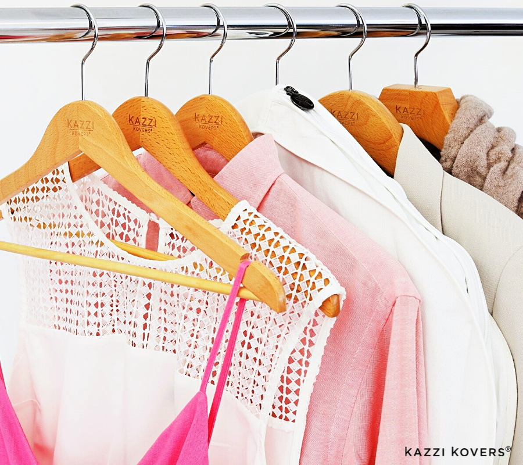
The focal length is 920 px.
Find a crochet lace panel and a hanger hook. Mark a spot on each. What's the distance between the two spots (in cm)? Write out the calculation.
Crochet lace panel: at (171, 304), depth ≈ 82.8 cm
Hanger hook: at (94, 40), depth ≈ 76.3 cm
Difference across the image ≈ 23.1 cm
Depth difference = 82.8 - 76.3 = 6.5 cm
Straight-line distance = sqrt(difference across the image^2 + depth difference^2) = sqrt(23.1^2 + 6.5^2) = 24.0 cm
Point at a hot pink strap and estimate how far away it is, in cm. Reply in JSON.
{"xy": [229, 346], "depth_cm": 71.9}
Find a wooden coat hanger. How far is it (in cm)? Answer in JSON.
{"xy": [180, 151], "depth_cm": 78.0}
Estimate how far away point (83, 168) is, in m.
0.847
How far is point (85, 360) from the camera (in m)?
0.858
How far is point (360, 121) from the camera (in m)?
0.870
